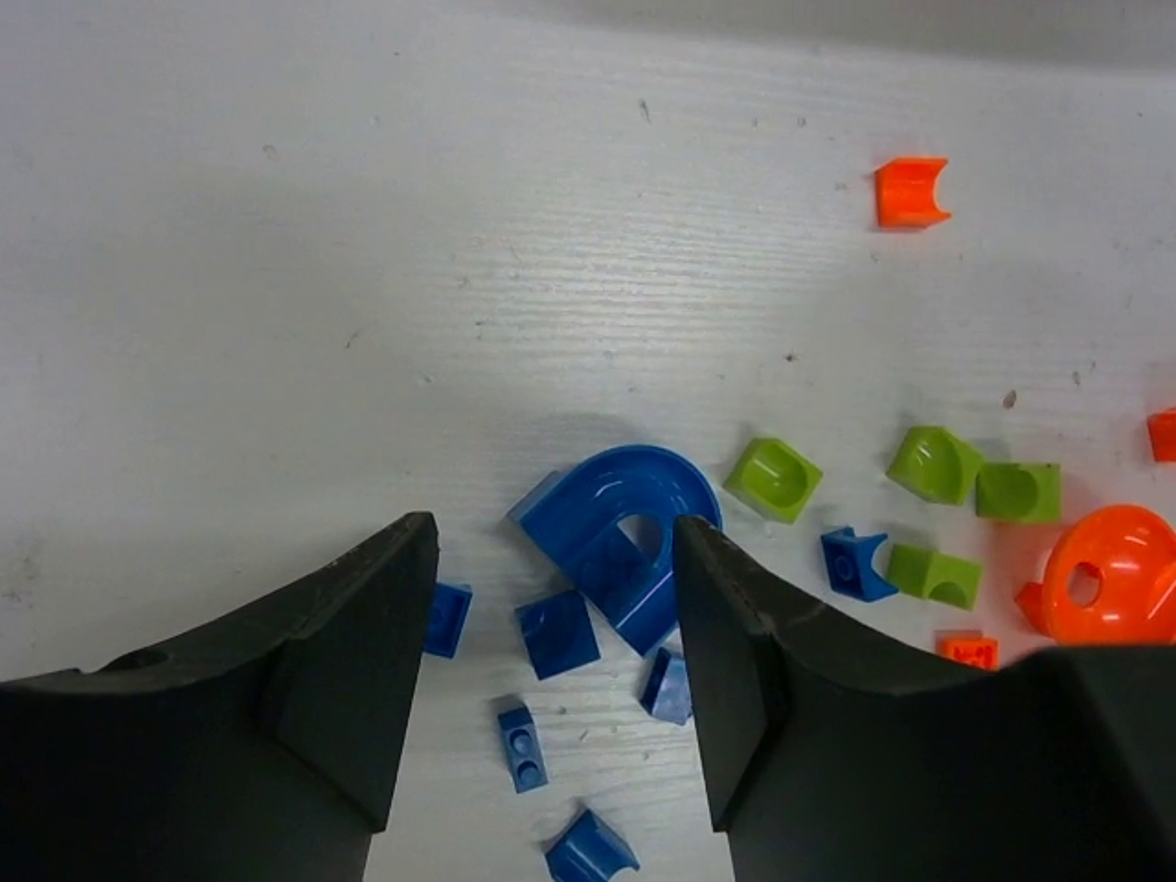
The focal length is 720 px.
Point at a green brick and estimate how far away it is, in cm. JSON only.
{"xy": [774, 478], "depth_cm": 18.1}
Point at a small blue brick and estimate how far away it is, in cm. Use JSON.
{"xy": [520, 739], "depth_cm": 16.6}
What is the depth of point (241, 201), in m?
0.159
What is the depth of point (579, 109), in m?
0.176
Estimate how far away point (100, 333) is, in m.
0.153
